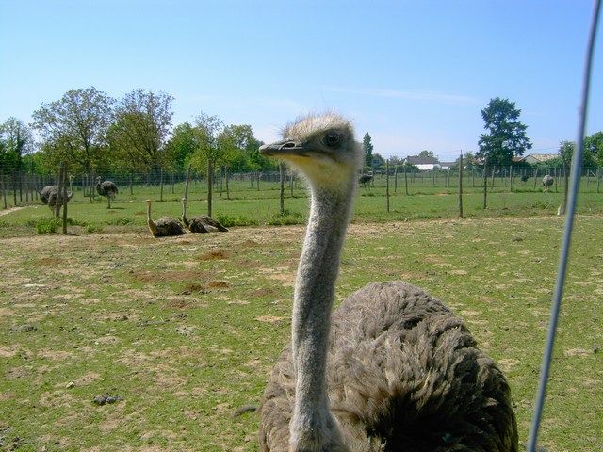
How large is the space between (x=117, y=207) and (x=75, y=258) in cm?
1535

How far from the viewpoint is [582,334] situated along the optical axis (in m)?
5.67

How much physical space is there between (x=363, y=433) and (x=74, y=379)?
300cm

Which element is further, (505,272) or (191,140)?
(191,140)

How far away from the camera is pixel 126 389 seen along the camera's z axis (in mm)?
4508

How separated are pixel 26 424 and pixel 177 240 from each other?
8861 millimetres

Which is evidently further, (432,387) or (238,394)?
(238,394)

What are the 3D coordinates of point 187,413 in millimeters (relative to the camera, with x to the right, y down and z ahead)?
(-765, 1267, 4098)

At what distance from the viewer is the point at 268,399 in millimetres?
3039

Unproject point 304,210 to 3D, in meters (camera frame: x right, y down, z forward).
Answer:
(0.11, -0.50, 19.50)

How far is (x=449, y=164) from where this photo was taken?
189 feet

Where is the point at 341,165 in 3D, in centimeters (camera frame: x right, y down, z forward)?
(16, -25, 248)

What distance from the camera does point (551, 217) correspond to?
17031 millimetres

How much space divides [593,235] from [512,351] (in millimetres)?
8627

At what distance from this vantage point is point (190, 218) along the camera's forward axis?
15148 millimetres

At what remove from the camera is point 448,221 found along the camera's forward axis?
1619 cm

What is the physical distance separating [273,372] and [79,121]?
43.4 meters

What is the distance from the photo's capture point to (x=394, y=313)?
133 inches

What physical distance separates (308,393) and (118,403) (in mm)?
2638

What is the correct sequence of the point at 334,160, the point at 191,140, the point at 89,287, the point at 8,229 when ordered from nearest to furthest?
the point at 334,160
the point at 89,287
the point at 8,229
the point at 191,140

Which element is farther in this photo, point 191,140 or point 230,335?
point 191,140

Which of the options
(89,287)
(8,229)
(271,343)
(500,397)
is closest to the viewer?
(500,397)

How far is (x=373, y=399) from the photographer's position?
8.65 feet
